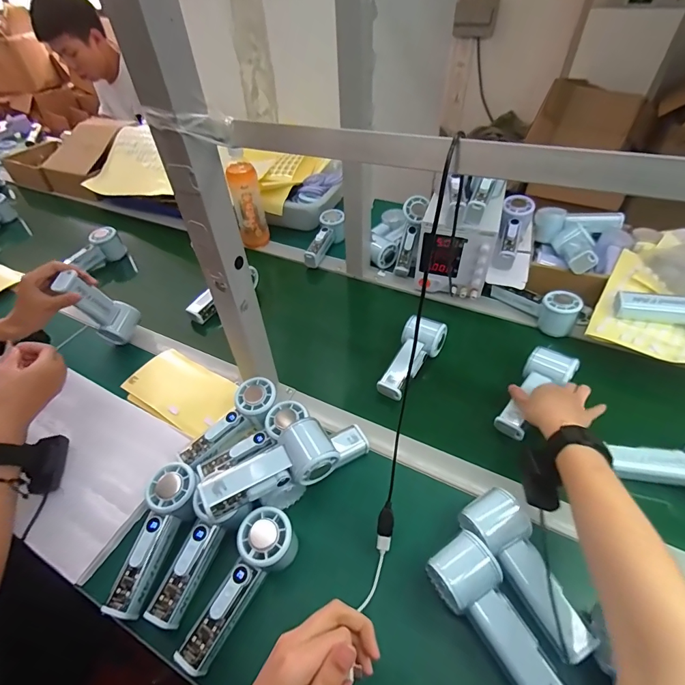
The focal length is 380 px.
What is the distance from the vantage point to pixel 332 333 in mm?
1443

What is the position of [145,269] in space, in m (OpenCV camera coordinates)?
(-0.508, -0.190, 0.978)

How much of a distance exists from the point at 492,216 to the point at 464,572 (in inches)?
21.46

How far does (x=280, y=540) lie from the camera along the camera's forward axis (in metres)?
0.402

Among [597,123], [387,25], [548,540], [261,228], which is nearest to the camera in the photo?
[548,540]

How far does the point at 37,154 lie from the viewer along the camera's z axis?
1.275m

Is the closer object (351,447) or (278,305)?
(351,447)

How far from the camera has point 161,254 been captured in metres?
1.000

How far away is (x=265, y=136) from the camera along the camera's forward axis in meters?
0.317

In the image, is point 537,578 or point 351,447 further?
point 351,447

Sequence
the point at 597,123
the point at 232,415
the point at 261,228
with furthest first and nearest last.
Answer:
the point at 597,123
the point at 261,228
the point at 232,415

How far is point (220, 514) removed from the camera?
40.5 centimetres

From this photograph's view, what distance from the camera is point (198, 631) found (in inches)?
14.60

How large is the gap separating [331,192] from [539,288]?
508 millimetres

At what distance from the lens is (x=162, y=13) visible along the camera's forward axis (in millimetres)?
267

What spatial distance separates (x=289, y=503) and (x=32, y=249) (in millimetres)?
1259

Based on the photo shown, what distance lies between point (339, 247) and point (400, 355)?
1.222 ft

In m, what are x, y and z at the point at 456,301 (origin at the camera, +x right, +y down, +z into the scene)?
(0.220, -0.079, 0.737)

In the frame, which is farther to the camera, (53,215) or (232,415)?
(53,215)

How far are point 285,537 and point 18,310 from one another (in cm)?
53.3

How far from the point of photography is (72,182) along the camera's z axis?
3.828ft

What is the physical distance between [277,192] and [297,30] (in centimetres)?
44.1

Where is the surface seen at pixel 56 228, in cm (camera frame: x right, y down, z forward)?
(-92.4, -36.7, 121.9)
